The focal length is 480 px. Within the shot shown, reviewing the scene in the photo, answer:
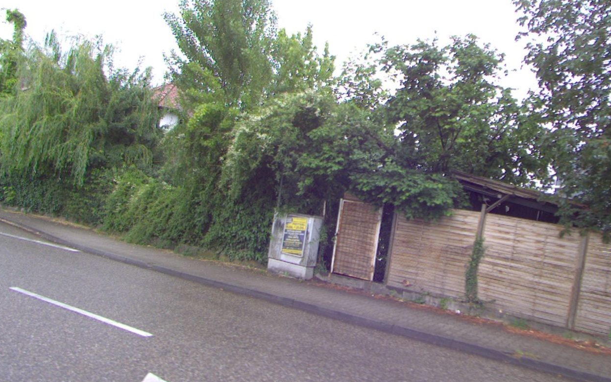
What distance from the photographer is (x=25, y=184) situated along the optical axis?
76.6ft

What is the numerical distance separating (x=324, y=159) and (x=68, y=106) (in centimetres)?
1369

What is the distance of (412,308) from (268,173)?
15.1ft

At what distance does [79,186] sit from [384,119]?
13.5m

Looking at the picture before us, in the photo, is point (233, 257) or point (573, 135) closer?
point (573, 135)

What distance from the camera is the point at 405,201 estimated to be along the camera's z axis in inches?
377

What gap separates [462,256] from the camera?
9.26 m

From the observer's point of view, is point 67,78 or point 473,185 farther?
point 67,78

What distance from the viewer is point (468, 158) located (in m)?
12.6

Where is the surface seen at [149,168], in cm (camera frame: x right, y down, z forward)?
(-562, -77, 1867)

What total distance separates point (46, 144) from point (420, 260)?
1509 centimetres

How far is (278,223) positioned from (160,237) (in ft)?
13.8

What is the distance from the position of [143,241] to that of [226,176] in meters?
5.10

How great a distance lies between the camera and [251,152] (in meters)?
10.6

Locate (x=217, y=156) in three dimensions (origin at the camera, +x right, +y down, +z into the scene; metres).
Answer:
(-2.23, -0.83, 12.96)

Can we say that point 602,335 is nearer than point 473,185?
Yes

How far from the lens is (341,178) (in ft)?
40.1

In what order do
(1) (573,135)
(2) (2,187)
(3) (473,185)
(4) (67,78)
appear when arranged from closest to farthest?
(1) (573,135)
(3) (473,185)
(4) (67,78)
(2) (2,187)

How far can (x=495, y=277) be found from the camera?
8.87 meters

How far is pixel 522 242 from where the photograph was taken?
867 cm

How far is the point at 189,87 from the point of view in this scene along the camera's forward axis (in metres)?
13.6

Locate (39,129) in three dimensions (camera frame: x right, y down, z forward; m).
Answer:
(-9.78, -2.17, 19.64)

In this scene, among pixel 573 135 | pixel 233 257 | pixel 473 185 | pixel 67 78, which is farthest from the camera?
pixel 67 78
